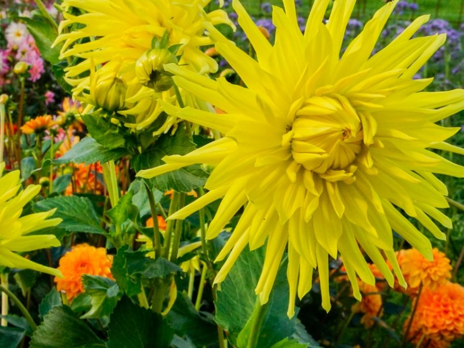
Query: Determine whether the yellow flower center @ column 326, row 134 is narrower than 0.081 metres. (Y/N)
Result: Y.
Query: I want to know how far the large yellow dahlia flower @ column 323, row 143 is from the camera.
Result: 0.468 metres.
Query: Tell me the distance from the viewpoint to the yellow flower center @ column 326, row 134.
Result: 0.464 metres.
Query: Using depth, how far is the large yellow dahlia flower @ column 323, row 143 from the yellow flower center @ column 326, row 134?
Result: 0.006 metres.
